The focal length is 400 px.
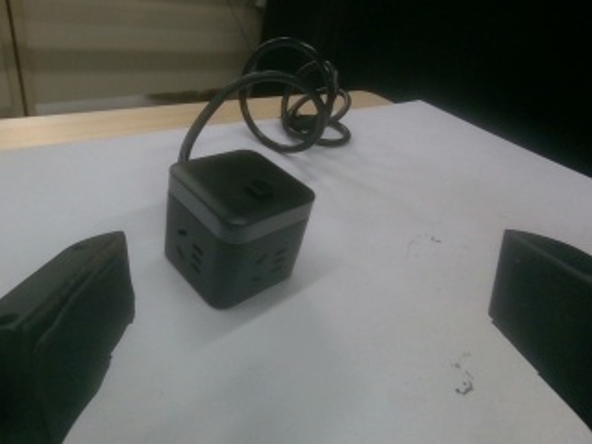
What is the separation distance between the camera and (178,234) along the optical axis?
20.7cm

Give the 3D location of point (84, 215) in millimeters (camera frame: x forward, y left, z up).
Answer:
(239, 131, 4)

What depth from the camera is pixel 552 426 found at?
0.654ft

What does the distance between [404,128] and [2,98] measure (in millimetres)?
1251

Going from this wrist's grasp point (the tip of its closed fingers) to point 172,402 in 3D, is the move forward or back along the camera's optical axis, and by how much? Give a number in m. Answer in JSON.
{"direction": "forward", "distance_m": 0.048}

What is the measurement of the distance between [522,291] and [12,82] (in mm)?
1472

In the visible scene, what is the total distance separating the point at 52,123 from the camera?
0.362 m

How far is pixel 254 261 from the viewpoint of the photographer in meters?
0.198

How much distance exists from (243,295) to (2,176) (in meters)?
0.183

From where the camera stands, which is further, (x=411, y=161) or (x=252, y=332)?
(x=411, y=161)

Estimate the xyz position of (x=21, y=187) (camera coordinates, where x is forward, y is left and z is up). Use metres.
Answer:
(0.245, 0.177, 0.022)

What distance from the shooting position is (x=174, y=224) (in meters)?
0.207

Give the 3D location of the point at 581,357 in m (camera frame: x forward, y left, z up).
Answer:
(0.073, -0.050, -0.024)

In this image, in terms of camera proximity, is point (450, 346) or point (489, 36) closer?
point (450, 346)

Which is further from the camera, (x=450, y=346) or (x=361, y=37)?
(x=361, y=37)

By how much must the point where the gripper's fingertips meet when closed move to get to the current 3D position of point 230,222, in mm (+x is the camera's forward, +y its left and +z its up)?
(63, 33, 6)

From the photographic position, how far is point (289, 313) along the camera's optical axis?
0.216 m

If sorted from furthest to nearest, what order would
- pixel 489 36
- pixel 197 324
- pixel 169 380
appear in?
pixel 489 36 → pixel 197 324 → pixel 169 380

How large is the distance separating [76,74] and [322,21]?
2.708 ft

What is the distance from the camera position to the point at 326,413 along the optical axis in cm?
17.4

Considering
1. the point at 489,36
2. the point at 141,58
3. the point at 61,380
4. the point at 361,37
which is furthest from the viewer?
the point at 141,58

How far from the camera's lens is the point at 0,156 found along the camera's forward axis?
26.7cm

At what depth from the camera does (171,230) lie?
21.1 cm

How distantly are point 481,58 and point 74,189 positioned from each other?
76.9 centimetres

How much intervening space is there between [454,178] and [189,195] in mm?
314

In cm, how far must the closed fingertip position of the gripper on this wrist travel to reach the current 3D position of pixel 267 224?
7.9

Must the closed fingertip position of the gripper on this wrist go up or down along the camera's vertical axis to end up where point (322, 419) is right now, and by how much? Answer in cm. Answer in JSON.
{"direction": "down", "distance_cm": 7.8}
